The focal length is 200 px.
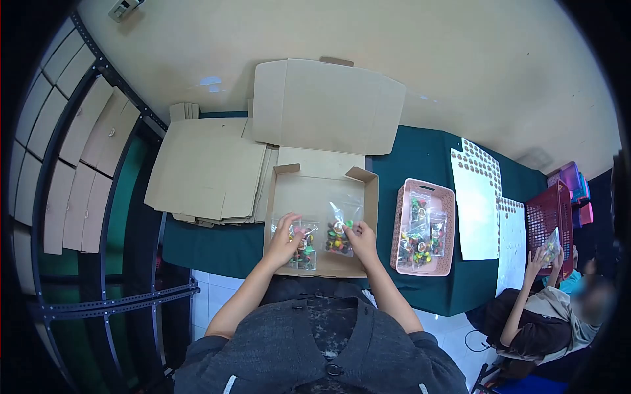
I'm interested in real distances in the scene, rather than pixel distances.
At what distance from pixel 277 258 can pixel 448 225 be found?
2.027 ft

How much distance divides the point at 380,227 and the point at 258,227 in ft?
1.377

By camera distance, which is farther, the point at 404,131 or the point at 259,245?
the point at 404,131

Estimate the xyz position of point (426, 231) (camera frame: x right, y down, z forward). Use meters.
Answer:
(0.386, 0.113, 0.643)

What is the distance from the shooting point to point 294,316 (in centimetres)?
26.8

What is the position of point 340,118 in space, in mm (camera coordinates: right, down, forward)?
(70, -261, 610)

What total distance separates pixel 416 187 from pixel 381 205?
0.150 m

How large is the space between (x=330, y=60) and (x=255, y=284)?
633 mm

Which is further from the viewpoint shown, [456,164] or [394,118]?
[456,164]

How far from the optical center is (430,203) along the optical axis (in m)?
0.690

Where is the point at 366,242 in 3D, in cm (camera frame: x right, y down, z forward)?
(11.7, 10.5, 47.8)

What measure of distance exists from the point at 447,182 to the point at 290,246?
0.672 m

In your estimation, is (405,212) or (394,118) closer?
(394,118)

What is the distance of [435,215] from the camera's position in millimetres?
672

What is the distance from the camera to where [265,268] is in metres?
0.405

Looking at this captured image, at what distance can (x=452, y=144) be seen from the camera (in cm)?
75.6

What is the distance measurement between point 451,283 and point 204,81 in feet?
3.928

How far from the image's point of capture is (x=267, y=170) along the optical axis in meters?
0.661

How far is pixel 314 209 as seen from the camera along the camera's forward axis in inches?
25.20

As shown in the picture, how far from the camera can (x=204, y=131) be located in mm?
648

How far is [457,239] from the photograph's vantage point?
61.0 cm
